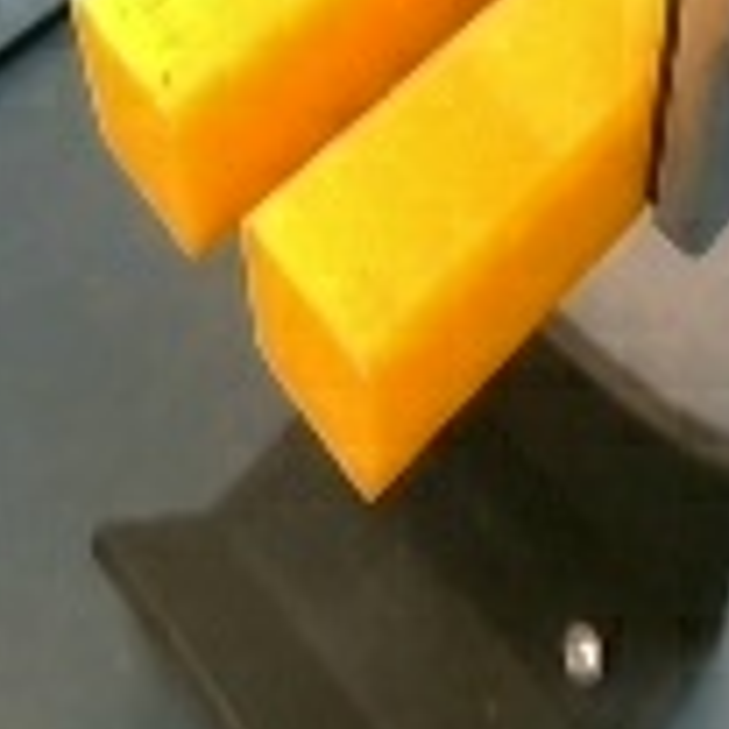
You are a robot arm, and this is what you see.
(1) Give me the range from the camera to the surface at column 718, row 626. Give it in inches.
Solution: around 10.8 inches
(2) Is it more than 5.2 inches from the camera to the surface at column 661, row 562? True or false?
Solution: true
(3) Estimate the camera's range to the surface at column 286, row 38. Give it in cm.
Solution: around 13.5 centimetres
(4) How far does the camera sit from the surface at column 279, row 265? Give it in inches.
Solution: around 4.6 inches
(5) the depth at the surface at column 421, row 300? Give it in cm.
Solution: around 11.4 centimetres
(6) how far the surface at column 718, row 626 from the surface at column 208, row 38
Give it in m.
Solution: around 0.194 metres
